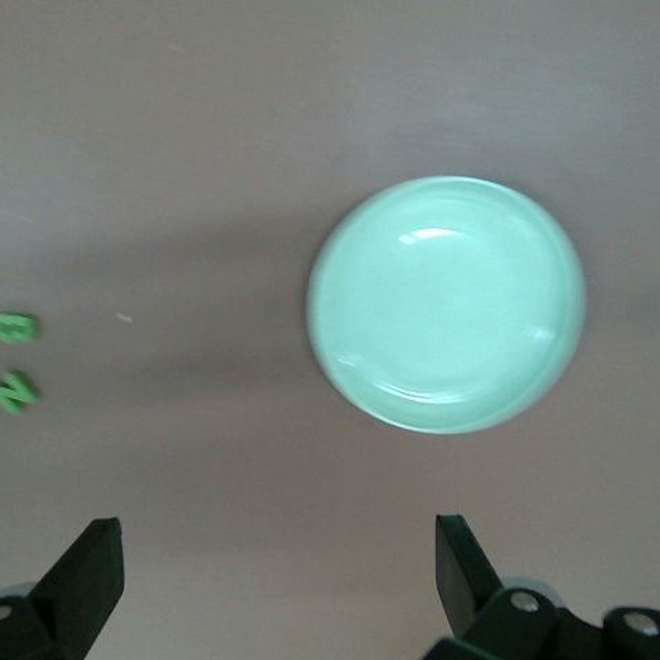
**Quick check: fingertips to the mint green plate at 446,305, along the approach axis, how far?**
Roughly 10.3 inches.

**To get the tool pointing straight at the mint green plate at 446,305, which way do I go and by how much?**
Right 4.6 inches, up 2.0 inches.

